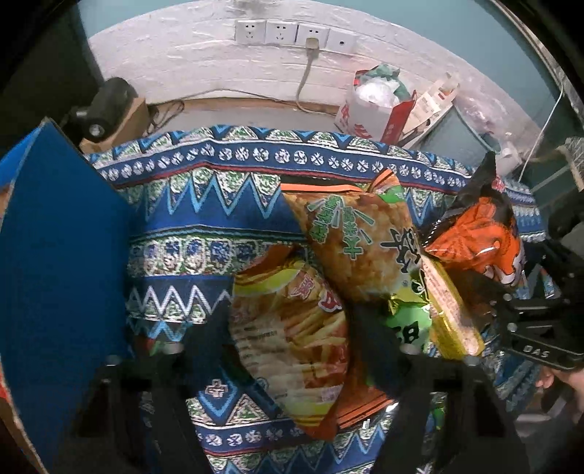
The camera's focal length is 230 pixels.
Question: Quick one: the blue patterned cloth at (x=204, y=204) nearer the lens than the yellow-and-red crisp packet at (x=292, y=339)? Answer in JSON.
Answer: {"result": false}

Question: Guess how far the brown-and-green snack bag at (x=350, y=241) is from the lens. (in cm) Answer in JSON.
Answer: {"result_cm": 10.4}

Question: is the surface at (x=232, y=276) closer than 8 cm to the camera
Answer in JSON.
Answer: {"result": false}

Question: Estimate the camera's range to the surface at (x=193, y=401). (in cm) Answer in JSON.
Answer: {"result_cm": 10.7}

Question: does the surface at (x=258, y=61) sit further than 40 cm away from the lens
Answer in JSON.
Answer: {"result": true}

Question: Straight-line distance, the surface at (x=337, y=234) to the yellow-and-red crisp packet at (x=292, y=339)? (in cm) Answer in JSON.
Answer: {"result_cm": 5.3}

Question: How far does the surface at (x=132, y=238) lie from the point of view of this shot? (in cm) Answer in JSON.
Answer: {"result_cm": 13.8}

